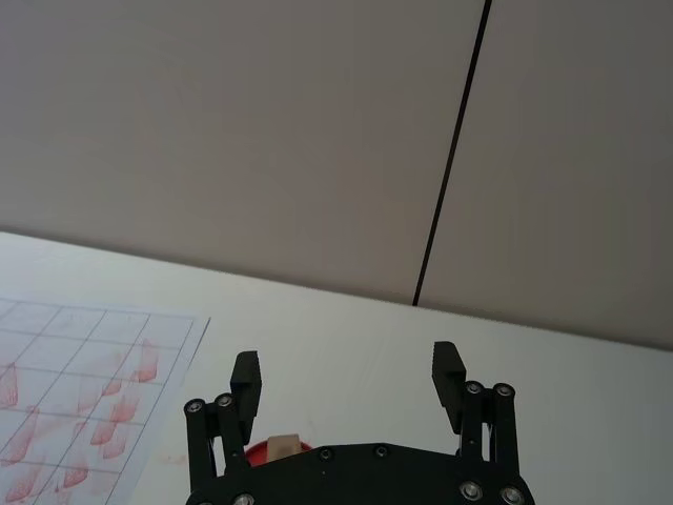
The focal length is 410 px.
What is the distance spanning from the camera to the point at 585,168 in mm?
341

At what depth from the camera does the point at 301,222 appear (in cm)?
40.0

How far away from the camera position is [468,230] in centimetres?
38.2

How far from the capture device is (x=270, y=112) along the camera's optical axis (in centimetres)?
35.3

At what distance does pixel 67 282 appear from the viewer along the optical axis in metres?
0.38

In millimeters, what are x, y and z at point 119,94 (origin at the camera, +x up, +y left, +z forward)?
(141, 194, 363)

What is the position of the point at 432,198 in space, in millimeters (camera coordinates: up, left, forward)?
(49, -84, 371)

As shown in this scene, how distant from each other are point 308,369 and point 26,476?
0.20m

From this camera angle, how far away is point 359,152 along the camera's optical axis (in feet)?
1.18

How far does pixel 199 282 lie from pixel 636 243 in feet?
1.32

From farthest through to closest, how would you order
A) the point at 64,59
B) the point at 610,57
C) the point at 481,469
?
the point at 64,59
the point at 610,57
the point at 481,469

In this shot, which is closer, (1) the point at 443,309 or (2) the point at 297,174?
(2) the point at 297,174

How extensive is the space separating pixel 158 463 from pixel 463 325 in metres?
0.28

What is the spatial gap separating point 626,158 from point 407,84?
0.617 feet

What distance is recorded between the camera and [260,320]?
37.3 cm

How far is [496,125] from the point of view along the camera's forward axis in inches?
13.19

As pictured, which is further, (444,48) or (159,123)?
(159,123)

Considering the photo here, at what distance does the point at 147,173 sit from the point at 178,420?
0.760 ft

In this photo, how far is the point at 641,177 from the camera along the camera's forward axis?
0.34 meters

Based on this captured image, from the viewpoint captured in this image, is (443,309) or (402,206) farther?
(443,309)

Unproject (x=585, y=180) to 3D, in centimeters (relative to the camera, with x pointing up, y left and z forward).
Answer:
(6.1, -20.8, 34.6)

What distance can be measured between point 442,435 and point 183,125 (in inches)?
13.44

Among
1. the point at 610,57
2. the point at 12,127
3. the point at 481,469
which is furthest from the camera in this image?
the point at 12,127
